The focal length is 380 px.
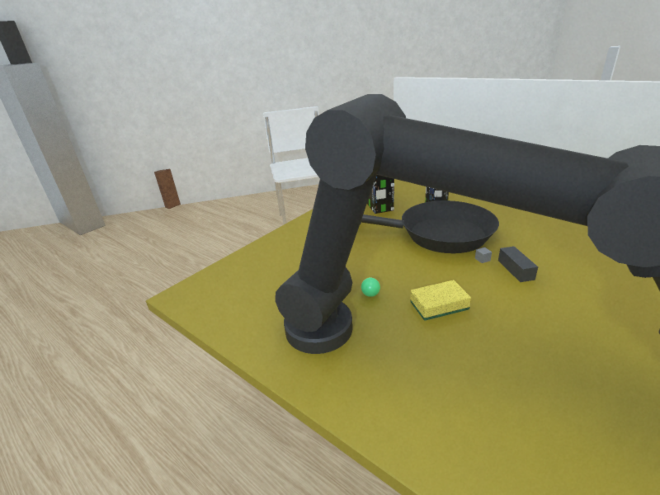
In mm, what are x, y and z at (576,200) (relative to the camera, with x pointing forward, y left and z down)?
(397, -256, -49)

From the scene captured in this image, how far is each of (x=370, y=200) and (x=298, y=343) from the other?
2.010 feet

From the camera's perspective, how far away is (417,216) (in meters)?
1.070

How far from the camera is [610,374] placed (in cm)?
59.4

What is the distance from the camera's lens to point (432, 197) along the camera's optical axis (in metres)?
1.106

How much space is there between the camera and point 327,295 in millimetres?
632

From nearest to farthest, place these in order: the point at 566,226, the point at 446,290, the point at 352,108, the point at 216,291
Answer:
the point at 352,108, the point at 446,290, the point at 216,291, the point at 566,226

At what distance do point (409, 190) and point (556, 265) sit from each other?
21.53 inches

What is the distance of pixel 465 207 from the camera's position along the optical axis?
1063mm

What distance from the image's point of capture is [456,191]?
45.3 centimetres

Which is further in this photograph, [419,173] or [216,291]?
[216,291]

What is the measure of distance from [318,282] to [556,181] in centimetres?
35.5

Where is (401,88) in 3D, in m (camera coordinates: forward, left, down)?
(1.385, -0.258, -0.575)

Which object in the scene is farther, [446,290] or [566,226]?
[566,226]

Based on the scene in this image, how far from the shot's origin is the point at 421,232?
1.022m

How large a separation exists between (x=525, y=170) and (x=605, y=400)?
38.9 cm

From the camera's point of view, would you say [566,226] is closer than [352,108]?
No

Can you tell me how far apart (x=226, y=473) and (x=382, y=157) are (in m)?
1.393

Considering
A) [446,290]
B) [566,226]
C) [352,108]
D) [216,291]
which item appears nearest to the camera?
[352,108]

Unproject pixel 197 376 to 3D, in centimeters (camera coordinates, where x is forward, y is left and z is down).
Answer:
(180.1, 62.3, 60.8)

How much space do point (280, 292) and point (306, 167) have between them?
7.740ft

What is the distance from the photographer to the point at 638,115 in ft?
3.284

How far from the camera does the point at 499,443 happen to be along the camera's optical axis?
512 mm
